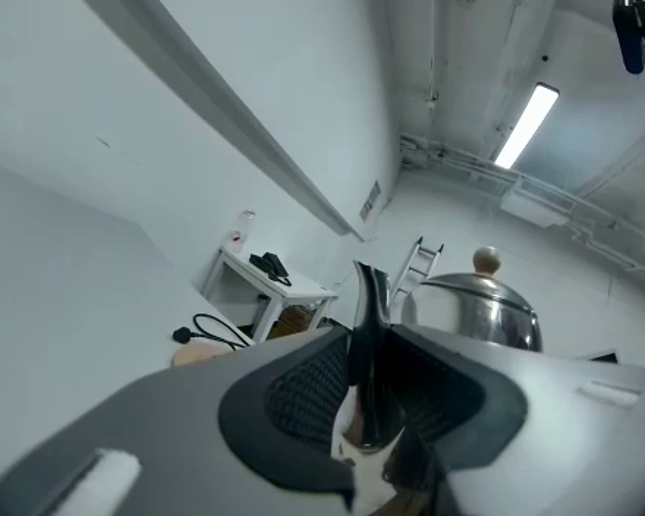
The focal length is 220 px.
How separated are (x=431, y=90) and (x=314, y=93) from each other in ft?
4.355

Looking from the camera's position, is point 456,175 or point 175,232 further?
point 456,175

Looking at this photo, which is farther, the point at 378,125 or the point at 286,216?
the point at 378,125

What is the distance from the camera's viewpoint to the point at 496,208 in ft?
9.290

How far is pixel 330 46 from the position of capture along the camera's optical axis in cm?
102.1

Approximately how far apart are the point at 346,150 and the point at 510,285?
3.128m

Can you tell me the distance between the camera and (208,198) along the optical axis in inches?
46.98

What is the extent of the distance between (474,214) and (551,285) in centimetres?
176.1

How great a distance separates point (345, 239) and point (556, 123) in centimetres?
309.7

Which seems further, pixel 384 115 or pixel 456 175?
pixel 456 175

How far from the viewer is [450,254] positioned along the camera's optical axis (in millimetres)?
3062

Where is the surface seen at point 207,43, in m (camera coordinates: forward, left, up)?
(0.598, 0.499, 0.785)

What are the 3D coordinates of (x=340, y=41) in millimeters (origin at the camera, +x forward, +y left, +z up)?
(1048, -44, 1403)

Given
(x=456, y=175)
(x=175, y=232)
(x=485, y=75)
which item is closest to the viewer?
(x=175, y=232)

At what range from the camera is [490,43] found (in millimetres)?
1015

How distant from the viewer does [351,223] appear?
2.698m

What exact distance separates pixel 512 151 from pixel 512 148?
4.6 centimetres

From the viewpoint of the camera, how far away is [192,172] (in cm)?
103.3

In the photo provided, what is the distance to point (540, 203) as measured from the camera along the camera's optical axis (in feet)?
6.623

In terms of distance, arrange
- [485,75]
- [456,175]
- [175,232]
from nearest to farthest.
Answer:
1. [175,232]
2. [485,75]
3. [456,175]

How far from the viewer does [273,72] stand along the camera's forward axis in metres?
0.893

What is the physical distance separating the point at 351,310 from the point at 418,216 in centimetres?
189.5

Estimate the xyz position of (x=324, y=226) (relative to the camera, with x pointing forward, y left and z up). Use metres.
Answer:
(2.485, -0.019, 0.352)
